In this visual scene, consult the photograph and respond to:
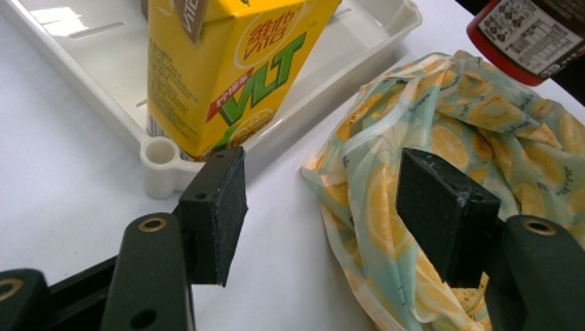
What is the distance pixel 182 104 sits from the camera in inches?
5.03

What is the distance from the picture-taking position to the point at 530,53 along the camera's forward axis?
0.183 m

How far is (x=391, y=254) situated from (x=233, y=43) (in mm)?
107

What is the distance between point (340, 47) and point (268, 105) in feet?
0.518

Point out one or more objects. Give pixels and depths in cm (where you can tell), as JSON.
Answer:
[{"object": "bag", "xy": [447, 157]}, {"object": "yellow juice carton", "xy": [228, 71], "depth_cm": 11.0}]

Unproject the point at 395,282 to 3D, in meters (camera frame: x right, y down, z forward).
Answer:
(0.044, 0.049, 0.126)

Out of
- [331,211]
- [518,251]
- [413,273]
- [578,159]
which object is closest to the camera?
[518,251]

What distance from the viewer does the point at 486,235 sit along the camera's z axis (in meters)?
0.072

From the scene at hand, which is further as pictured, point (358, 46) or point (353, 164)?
point (358, 46)

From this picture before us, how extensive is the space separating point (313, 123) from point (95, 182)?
5.80 inches

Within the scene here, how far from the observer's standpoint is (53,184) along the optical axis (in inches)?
5.85

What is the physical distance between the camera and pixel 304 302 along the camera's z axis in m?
0.165

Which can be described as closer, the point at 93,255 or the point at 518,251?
the point at 518,251

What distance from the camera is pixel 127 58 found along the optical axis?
0.195 metres

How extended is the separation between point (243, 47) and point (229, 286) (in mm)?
117

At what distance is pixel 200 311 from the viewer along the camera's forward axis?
0.145 m

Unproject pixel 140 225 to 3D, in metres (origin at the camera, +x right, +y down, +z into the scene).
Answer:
(-0.035, 0.014, 0.069)

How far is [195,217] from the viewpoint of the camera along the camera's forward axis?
0.072 m
